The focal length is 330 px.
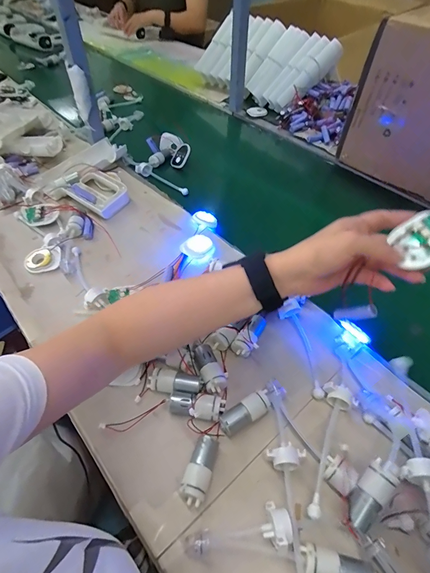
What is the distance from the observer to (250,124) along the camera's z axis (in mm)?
1023

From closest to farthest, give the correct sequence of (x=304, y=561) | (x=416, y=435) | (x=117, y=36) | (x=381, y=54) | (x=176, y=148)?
1. (x=304, y=561)
2. (x=416, y=435)
3. (x=381, y=54)
4. (x=176, y=148)
5. (x=117, y=36)

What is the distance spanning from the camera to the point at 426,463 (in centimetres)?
30.6

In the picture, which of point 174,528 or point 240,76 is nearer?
point 174,528

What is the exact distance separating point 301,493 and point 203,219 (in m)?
0.455

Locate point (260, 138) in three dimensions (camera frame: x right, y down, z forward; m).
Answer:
(0.147, -0.486, 1.077)

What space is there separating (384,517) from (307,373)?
15.7 centimetres

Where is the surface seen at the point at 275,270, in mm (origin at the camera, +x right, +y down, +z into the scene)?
(59, -16, 320)

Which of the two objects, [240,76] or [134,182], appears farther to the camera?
[240,76]

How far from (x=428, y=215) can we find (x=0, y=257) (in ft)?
1.962

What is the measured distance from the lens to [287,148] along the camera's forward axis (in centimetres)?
108.6

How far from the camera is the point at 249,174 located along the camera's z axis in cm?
124.7

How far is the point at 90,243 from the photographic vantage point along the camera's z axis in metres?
0.585

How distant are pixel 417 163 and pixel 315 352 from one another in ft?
1.669

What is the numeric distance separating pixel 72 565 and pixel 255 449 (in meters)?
0.207

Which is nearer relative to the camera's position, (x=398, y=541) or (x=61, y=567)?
(x=61, y=567)

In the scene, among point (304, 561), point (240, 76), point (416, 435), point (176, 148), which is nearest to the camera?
point (304, 561)

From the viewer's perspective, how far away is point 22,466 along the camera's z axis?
0.482 meters

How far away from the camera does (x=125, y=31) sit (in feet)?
5.419

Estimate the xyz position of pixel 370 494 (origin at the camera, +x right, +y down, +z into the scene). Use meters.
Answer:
(0.142, 0.191, 0.301)

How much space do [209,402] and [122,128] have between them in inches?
31.69

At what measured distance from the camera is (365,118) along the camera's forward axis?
27.48 inches

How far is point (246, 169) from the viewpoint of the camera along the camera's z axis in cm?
122.4
